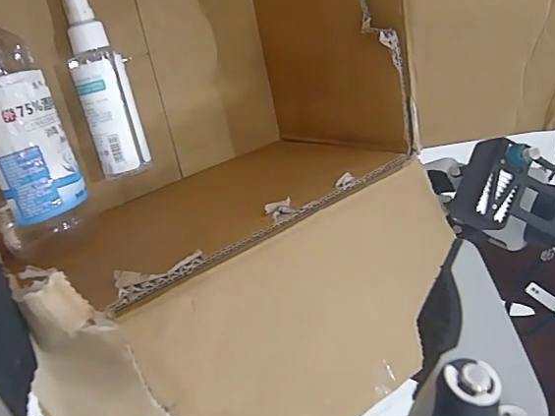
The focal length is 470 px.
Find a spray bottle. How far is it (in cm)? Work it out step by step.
Position in the image: (101, 91)
Edges: (75, 89), (126, 72)
Size in pixels = sqrt((126 - 75)^2 + (89 - 72)^2) = 54 px
Real size: about 3.8 cm
Distance = focal length * real size / size in pixels = 470 * 3.8 / 54 = 33.1 cm
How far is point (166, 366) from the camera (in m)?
0.241
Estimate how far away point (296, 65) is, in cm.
40.4
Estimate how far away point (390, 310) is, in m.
0.296
